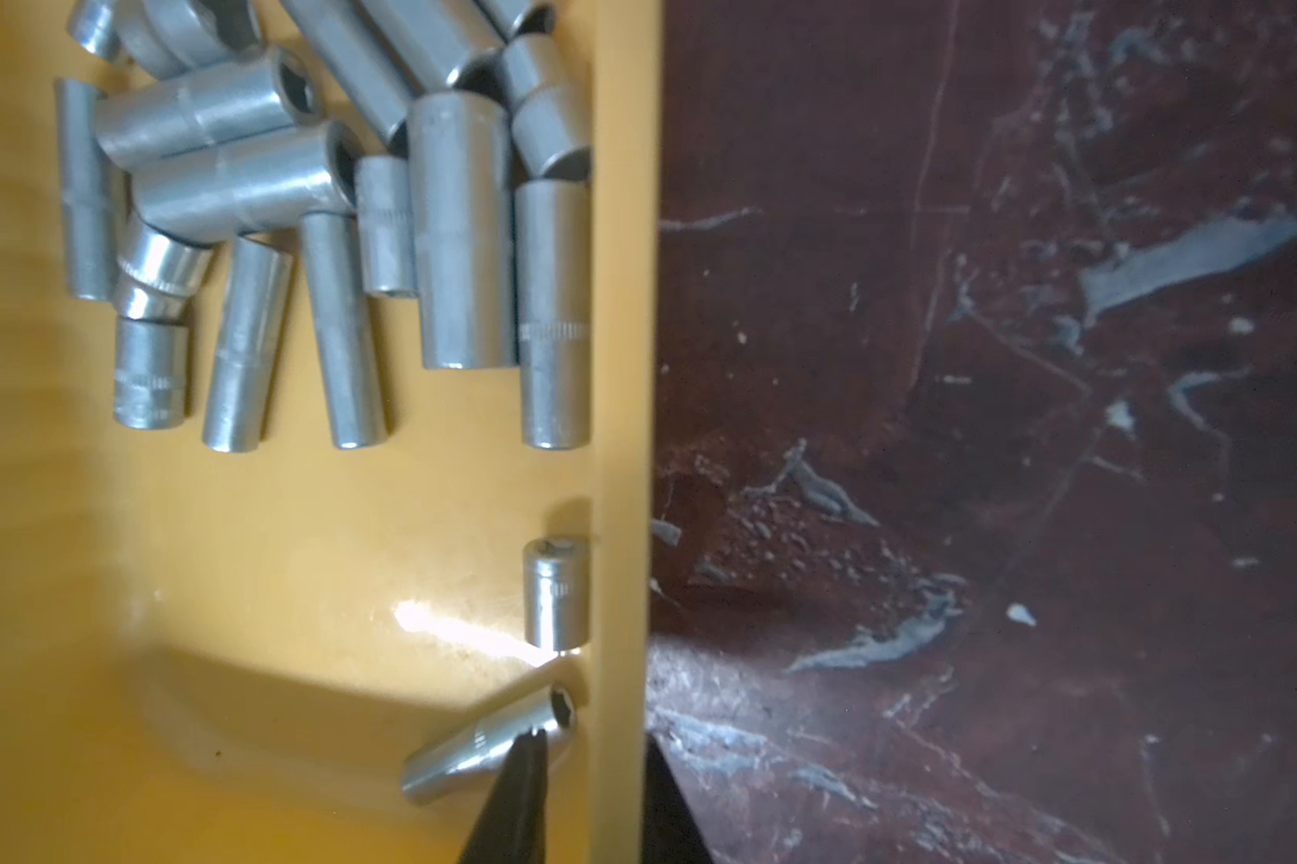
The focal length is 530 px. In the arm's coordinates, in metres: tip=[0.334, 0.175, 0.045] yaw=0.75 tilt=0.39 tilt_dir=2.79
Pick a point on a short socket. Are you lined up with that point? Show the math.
Short socket: at (556, 596)
Where the gripper would land: (611, 670)
Offset right in the picture ≈ -0.009 m
Offset up in the picture ≈ 0.022 m
Picture right, in the arm's axes = (cos(yaw), sin(yaw)) = (cos(0.75), sin(0.75)) = (0.732, 0.682)
Picture up, in the arm's axes = (-sin(yaw), cos(yaw)) = (-0.682, 0.732)
Move = offset right × picture right + offset up × picture up = -0.009 × (0.732, 0.682) + 0.022 × (-0.682, 0.732) = (-0.022, 0.010) m
Target = tip + move = (0.334, 0.175) + (-0.022, 0.010) = (0.312, 0.185) m
Distance to move = √((-0.022)² + 0.010²) = 0.024 m
Lined up (within 0.02 m)? 0.024 ≥ 0.02, so no
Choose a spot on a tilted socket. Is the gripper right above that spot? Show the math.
Tilted socket: at (452, 765)
Where the gripper would land: (611, 670)
Offset right in the picture ≈ -0.037 m
Offset up in the picture ≈ -0.023 m
Picture right, in the arm's axes = (cos(yaw), sin(yaw)) = (cos(0.75), sin(0.75)) = (0.732, 0.682)
Picture up, in the arm's axes = (-sin(yaw), cos(yaw)) = (-0.682, 0.732)
Move = offset right × picture right + offset up × picture up = -0.037 × (0.732, 0.682) + (-0.023) × (-0.682, 0.732) = (-0.011, -0.042) m
Target = tip + move = (0.334, 0.175) + (-0.011, -0.042) = (0.323, 0.133) m
Distance to move = √((-0.011)² + (-0.042)²) = 0.043 m
Lined up (within 0.02 m)? 0.043 ≥ 0.02, so no
